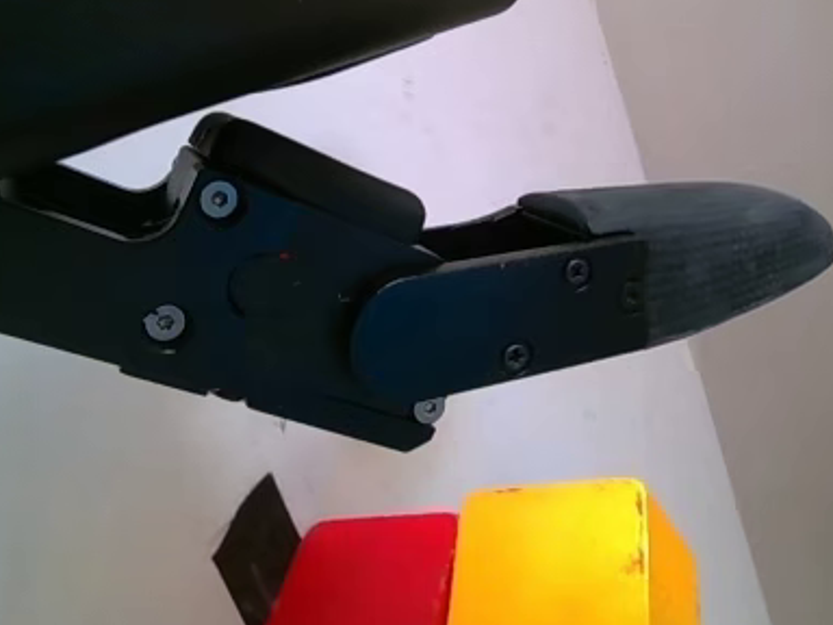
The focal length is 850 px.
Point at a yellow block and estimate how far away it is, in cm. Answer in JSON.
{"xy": [575, 582], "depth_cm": 17.6}
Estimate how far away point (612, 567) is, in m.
0.175
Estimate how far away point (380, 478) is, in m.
0.243
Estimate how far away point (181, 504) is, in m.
0.183
